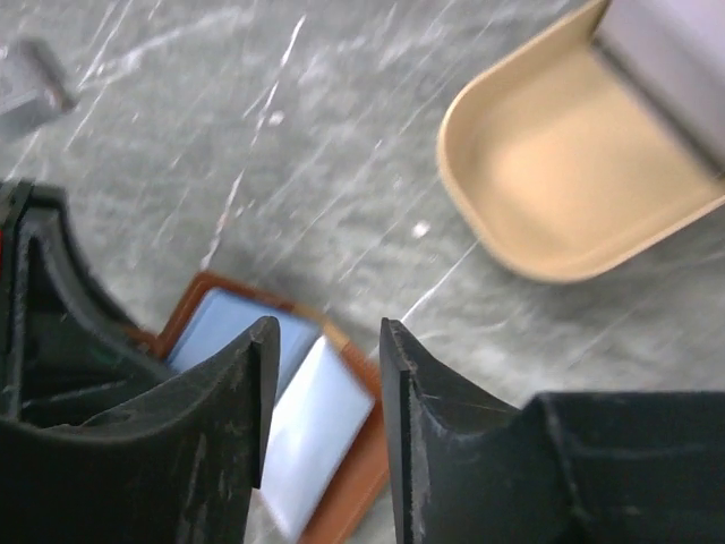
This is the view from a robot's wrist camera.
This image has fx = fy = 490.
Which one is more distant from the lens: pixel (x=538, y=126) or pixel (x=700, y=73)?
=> Pixel (x=538, y=126) is further away.
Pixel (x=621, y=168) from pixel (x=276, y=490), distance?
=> They're about 23.3 cm apart.
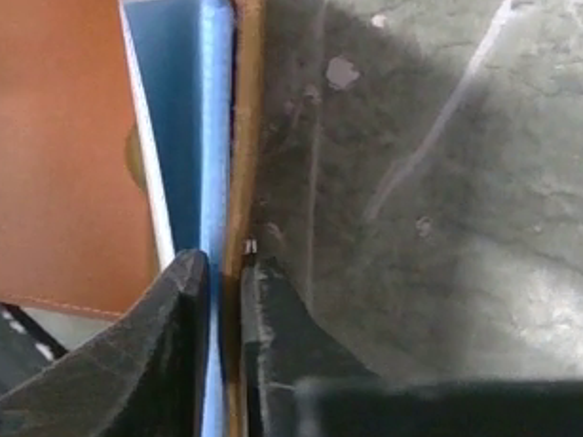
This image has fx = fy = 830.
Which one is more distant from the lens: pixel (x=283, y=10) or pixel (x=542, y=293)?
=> Pixel (x=283, y=10) is further away.
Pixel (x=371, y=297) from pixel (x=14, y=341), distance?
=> They're about 20.1 cm apart.
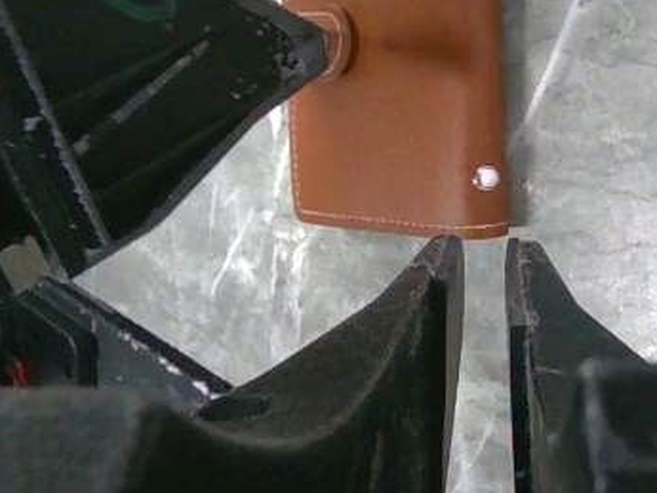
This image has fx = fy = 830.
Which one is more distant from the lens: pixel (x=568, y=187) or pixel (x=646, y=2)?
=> Pixel (x=568, y=187) is further away.
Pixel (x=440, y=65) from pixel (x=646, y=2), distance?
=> They're about 5.6 cm apart.
